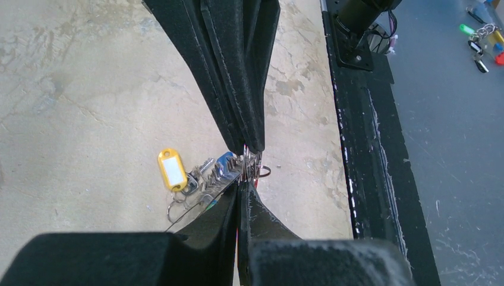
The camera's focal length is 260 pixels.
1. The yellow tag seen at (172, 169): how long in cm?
It's 5cm long.
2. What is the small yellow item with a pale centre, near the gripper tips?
A key tag
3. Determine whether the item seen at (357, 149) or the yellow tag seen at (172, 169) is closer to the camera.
The yellow tag is the nearer one.
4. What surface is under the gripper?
A worn, pale beige surface
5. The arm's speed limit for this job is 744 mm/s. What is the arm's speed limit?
744 mm/s
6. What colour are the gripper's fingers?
The gripper's fingers are black.
